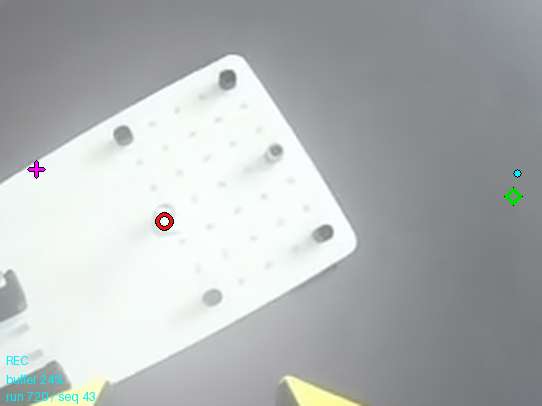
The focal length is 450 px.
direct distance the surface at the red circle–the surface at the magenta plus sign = 11.1 cm
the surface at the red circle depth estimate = 24.4 cm
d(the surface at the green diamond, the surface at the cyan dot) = 2.0 cm
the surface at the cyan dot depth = 32.1 cm
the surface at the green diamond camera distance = 31.6 cm
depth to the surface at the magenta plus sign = 27.6 cm
